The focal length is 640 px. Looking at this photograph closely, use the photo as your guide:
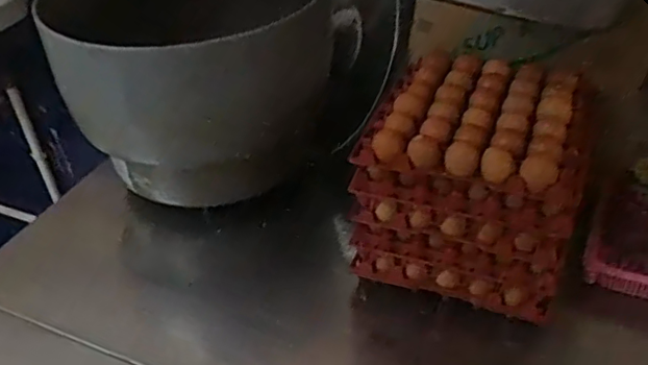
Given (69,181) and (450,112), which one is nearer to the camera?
(450,112)

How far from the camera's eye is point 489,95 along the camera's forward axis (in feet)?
3.044

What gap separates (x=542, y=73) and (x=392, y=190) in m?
0.307

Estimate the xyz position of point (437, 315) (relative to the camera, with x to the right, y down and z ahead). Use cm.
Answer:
(16.8, 19.8, 95.7)

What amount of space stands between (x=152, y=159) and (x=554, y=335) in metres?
0.671

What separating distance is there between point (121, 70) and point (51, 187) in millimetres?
1408

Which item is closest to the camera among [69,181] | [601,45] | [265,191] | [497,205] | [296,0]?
[497,205]

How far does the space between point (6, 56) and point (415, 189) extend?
4.758ft

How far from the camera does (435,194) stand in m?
0.858

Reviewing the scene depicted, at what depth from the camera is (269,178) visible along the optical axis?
1105 mm

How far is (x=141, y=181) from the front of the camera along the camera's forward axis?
1.102m

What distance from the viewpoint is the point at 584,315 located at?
3.010ft

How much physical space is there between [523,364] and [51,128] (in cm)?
166.5

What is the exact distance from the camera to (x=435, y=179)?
2.767ft

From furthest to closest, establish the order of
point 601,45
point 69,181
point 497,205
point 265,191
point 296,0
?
1. point 69,181
2. point 296,0
3. point 265,191
4. point 601,45
5. point 497,205

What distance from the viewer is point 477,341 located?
938mm

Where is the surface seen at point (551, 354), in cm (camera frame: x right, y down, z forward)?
(32.0, 24.1, 90.6)

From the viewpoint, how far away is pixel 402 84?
99.8cm

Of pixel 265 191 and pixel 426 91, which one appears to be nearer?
pixel 426 91

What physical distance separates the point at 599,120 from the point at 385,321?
0.455 m

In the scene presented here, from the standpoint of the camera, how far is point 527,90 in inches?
38.01

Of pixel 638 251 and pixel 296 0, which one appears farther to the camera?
pixel 296 0

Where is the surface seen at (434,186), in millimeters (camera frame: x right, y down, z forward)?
(147, 5, 852)
